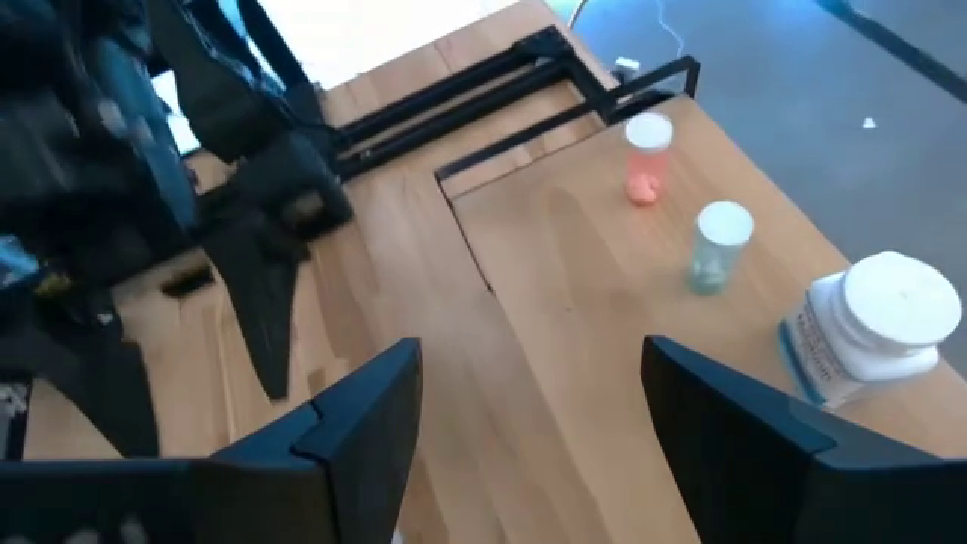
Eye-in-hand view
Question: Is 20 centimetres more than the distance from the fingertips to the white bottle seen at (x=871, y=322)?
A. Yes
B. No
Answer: A

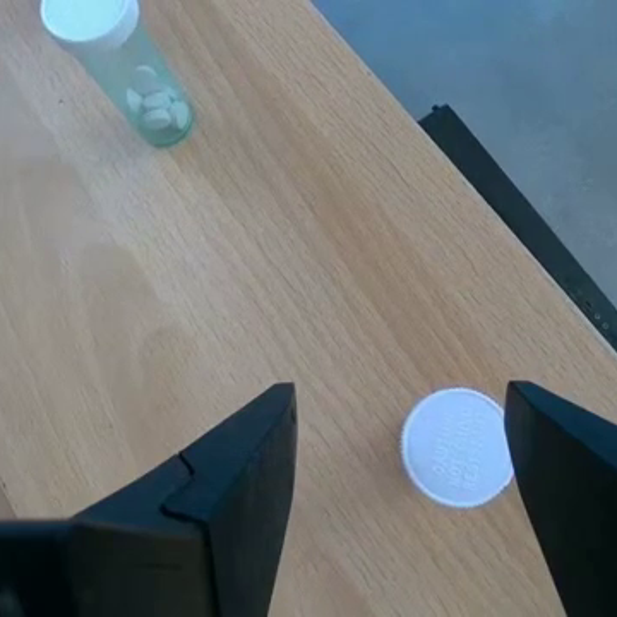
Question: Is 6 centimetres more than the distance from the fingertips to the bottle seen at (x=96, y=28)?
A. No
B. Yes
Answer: A

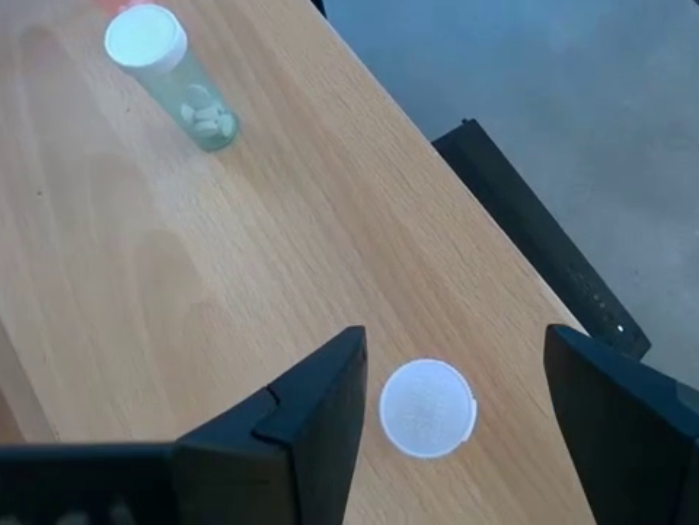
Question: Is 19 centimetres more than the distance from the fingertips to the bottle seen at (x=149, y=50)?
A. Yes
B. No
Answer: A

